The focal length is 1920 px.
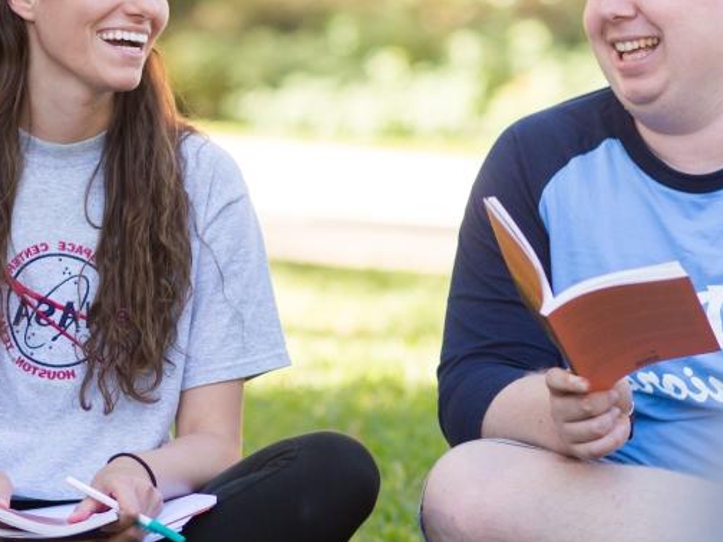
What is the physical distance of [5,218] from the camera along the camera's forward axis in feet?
11.7

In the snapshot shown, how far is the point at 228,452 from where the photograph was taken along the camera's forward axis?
354cm

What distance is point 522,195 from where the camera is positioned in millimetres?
3488

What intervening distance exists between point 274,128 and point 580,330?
40.0 feet

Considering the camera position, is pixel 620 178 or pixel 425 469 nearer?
pixel 620 178

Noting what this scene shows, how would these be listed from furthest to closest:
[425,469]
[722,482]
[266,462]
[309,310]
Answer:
1. [309,310]
2. [425,469]
3. [266,462]
4. [722,482]

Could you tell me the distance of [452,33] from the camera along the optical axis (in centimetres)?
1556

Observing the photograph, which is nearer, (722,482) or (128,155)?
(722,482)

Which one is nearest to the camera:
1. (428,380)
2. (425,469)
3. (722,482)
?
(722,482)

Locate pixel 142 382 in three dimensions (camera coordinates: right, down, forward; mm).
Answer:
(-404, 205, 3533)

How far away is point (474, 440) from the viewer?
3.33 meters

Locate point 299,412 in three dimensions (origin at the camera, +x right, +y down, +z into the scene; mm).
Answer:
(-193, 436, 5930)

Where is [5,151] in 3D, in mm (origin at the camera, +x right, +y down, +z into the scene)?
(-672, -226, 3604)

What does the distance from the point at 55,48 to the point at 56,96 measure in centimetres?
10

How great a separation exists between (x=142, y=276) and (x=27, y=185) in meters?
0.30

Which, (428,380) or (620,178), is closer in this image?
(620,178)

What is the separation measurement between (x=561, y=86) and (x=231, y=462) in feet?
36.2

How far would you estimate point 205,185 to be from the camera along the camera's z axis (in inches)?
146

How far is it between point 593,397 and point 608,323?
0.69 ft

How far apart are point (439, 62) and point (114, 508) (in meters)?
12.5

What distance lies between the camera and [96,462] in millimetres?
3479

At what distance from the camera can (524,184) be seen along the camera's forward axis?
137 inches

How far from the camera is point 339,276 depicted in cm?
875
